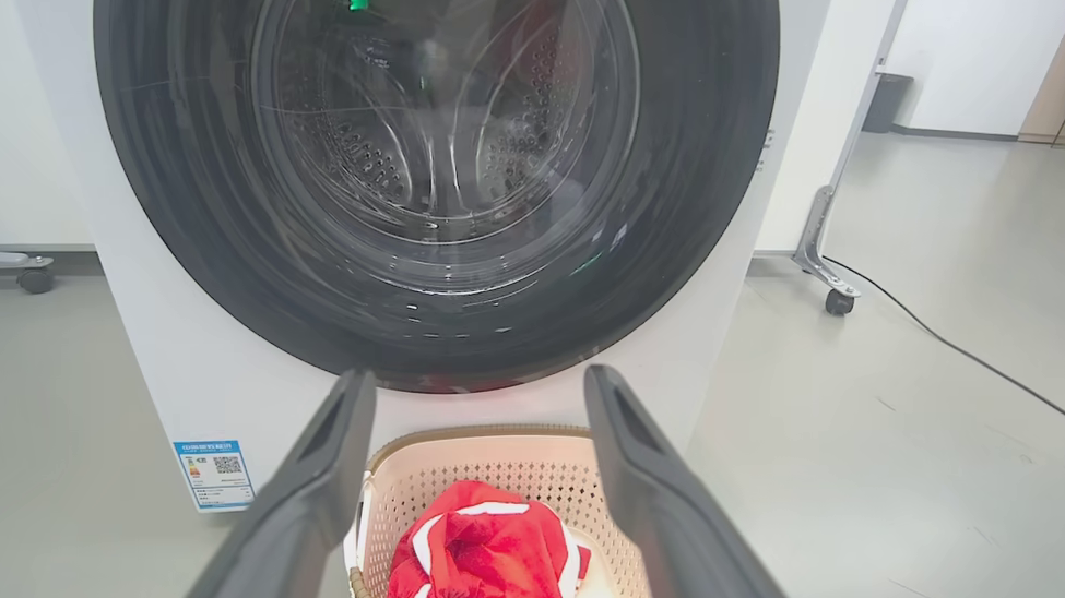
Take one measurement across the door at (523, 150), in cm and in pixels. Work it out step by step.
Physical size ≈ 46.0 cm
Edge pixels: (116, 150), (760, 150)
Apparent size = 760 − 116 = 644 px
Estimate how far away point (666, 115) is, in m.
0.401
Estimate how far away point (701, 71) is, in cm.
37.8
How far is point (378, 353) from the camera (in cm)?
45.0
